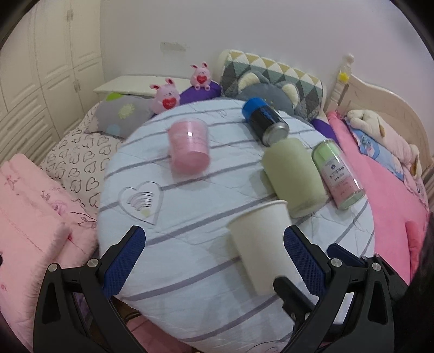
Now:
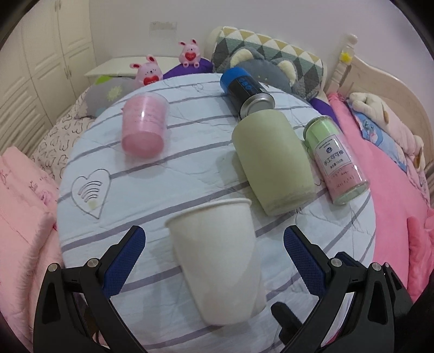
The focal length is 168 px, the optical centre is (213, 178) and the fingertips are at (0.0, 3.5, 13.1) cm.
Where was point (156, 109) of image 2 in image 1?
[202, 133]
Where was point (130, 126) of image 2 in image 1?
[183, 146]
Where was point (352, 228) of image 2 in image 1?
[354, 227]
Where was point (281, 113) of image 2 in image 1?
[299, 141]
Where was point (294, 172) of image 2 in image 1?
[311, 184]
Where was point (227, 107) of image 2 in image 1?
[249, 132]
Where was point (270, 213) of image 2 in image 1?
[293, 215]
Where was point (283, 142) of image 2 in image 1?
[302, 163]
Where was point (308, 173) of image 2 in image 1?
[320, 186]
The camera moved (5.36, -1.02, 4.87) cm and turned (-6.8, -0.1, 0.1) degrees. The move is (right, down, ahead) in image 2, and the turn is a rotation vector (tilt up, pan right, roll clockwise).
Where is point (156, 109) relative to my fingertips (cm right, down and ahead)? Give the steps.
Match in image 1: (202, 133)
Lens distortion: too large to triangulate
Estimated depth ≈ 18.6 cm
Right of the camera ≈ -7.0 cm
Down from the camera ≈ -8.5 cm
Offset = (right, down, depth) - fingertips = (-7.0, -8.5, 18.6) - (0.0, 3.5, 13.1) = (-7.0, -12.0, 5.5) cm
Between the fingers? no
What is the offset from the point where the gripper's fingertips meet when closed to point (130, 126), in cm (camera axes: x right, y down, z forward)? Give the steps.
Match in image 1: (183, 146)
Lens distortion: too large to triangulate
Estimated depth ≈ 16.6 cm
Right of the camera ≈ -9.4 cm
Down from the camera ≈ -5.8 cm
Offset = (right, down, depth) - fingertips = (-9.4, -5.8, 16.6) - (0.0, 3.5, 13.1) = (-9.4, -9.3, 3.5) cm
Between the fingers? no
